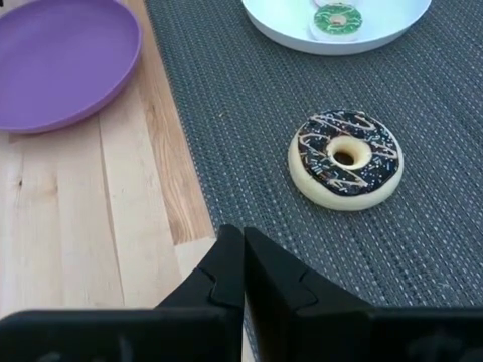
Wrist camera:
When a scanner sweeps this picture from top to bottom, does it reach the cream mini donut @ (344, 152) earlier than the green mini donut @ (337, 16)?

no

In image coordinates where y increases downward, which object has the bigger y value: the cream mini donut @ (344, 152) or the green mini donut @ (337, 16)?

the cream mini donut

